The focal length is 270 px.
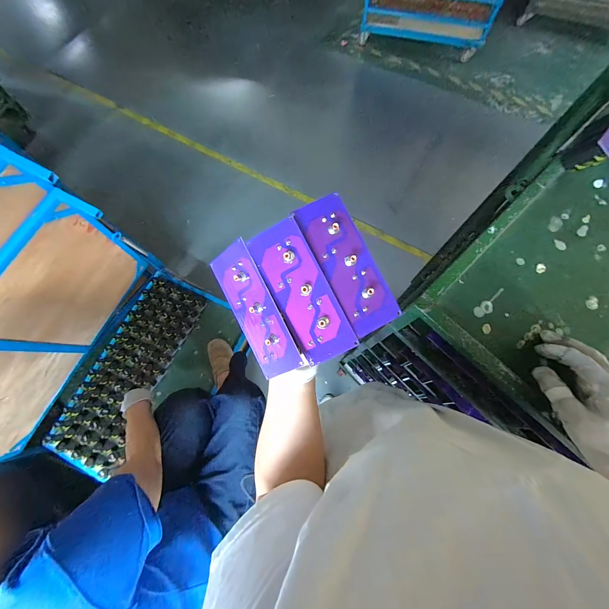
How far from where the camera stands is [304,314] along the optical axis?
25.8 cm

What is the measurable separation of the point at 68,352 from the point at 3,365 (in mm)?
212

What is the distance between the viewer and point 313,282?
0.254 meters

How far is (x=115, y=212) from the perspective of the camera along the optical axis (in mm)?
1765

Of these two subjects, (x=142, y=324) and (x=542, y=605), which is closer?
(x=542, y=605)

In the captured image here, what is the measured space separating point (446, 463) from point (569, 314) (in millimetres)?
320

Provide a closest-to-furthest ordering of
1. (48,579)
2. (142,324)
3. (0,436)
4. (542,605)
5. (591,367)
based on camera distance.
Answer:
(542,605)
(591,367)
(48,579)
(0,436)
(142,324)

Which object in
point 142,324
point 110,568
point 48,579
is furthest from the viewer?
point 142,324

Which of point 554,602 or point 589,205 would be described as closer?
point 554,602

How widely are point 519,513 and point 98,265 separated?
1.174 metres

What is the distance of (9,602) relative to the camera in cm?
33.4

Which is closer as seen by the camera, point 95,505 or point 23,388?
point 95,505

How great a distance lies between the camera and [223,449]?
679 millimetres

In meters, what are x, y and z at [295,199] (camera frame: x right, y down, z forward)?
(-0.055, -0.662, 1.688)

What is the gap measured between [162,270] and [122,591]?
3.875 ft

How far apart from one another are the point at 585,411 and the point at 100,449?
141.8 centimetres

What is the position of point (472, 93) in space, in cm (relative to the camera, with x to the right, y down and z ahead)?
(118.7, -148.6, 188.1)

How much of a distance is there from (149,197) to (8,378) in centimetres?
140.0

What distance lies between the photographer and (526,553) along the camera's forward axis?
0.521ft

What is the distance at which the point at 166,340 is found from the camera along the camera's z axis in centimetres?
117.9

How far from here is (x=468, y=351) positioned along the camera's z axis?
35.1 cm

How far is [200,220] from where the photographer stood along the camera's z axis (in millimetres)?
1779

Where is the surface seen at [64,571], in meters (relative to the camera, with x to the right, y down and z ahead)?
(-0.321, 0.356, 0.356)
